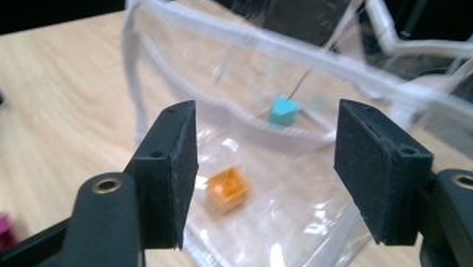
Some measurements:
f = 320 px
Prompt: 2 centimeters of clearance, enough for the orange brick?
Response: no

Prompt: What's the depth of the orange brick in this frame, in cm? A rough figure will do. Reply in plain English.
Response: Close to 31 centimeters.

